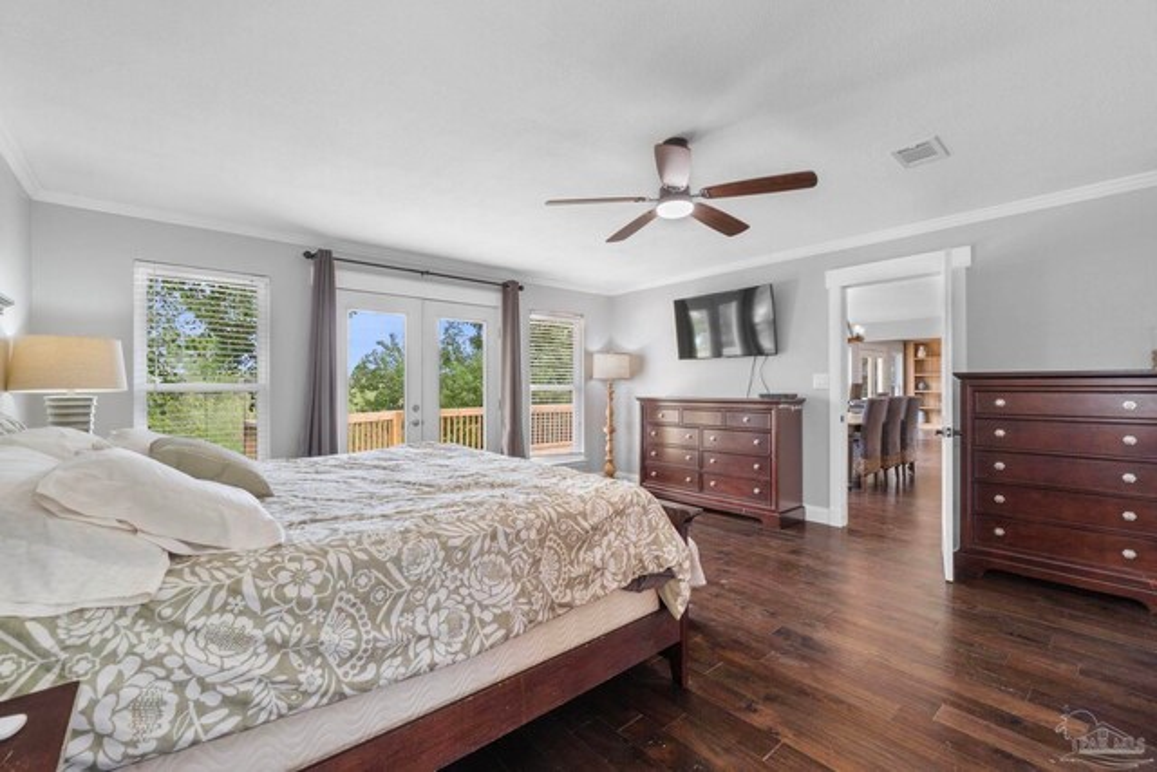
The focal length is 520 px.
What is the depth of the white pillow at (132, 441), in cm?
211.9
